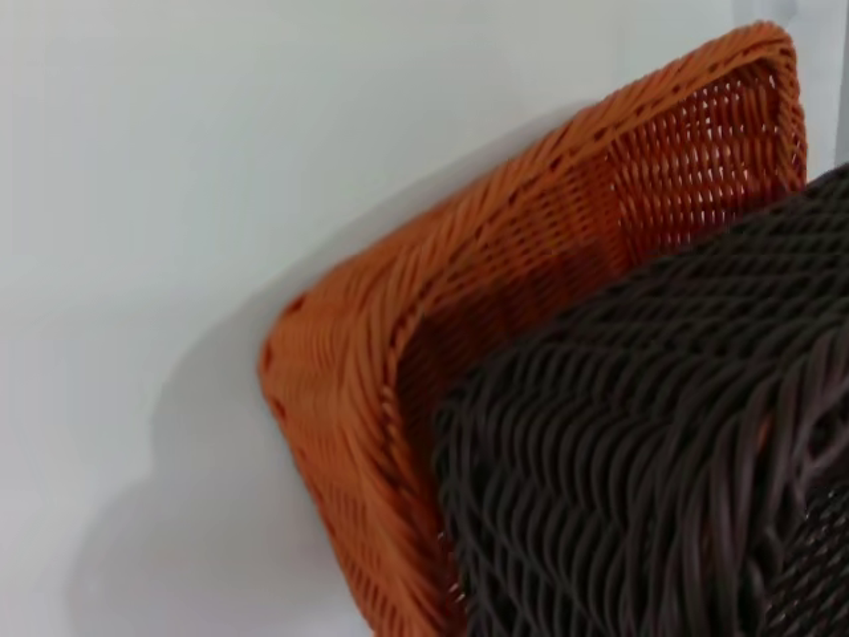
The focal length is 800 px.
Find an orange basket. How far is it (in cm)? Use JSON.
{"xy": [529, 252], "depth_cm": 38.1}
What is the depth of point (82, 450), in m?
0.249
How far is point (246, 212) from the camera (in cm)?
27.7
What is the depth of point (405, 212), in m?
0.330
